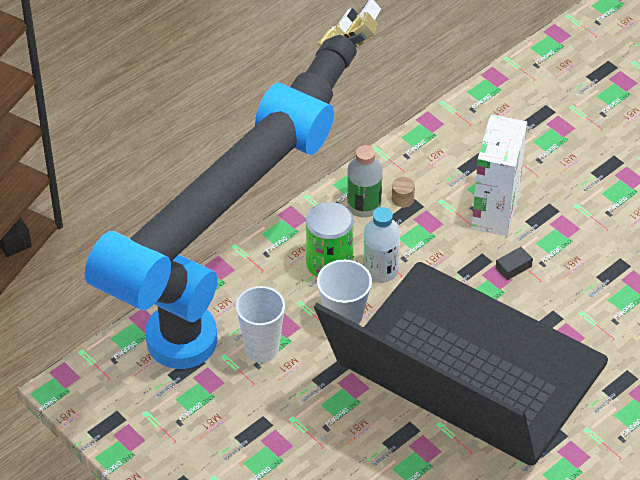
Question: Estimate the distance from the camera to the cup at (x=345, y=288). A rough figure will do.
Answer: 3.2 meters

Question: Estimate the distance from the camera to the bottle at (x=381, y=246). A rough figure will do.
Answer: 3.2 meters

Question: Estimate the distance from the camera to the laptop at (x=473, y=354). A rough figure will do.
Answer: 3.1 meters

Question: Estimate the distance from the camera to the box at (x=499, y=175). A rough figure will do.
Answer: 3.2 meters

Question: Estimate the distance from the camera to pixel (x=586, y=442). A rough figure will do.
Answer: 3.1 meters

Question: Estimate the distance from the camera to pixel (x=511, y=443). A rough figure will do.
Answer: 3.0 meters

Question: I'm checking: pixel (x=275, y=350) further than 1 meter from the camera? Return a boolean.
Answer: true

